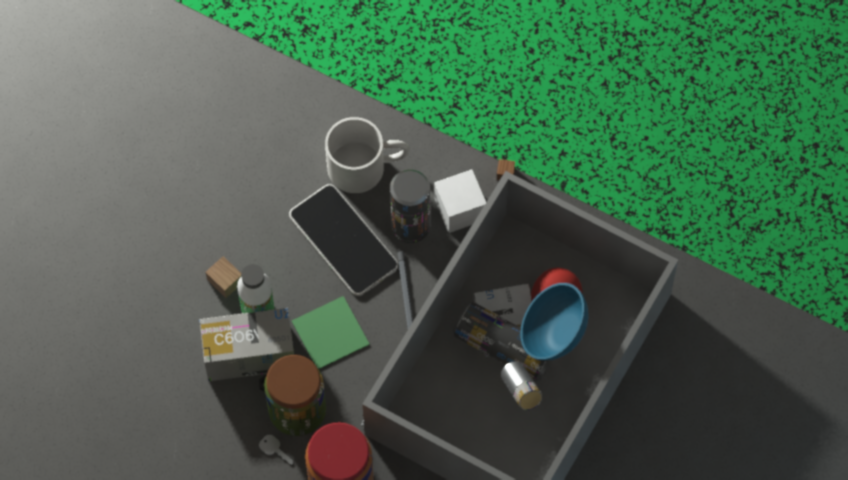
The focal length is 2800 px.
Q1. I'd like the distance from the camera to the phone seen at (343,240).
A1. 3.82 m

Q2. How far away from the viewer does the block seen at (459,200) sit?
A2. 3.79 m

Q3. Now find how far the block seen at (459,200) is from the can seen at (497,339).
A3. 0.22 m

